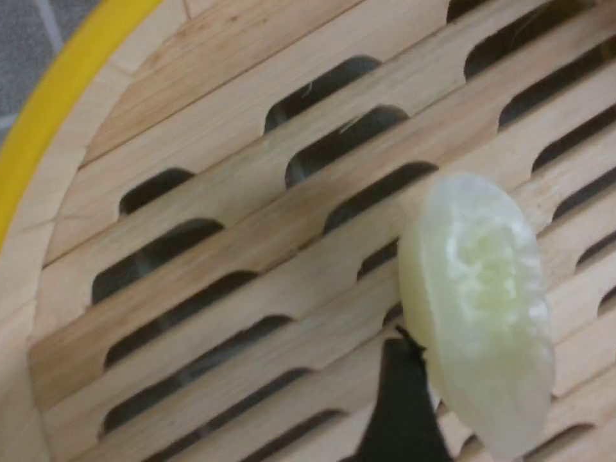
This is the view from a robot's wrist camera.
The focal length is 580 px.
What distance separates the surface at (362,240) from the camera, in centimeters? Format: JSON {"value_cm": 12.8}
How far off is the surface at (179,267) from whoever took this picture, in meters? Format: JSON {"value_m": 0.123}
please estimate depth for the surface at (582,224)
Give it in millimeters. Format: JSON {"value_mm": 134}
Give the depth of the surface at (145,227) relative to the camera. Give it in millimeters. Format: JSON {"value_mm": 121}
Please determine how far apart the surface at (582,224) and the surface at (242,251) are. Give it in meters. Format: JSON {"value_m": 0.079}
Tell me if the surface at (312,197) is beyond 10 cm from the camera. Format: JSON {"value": true}
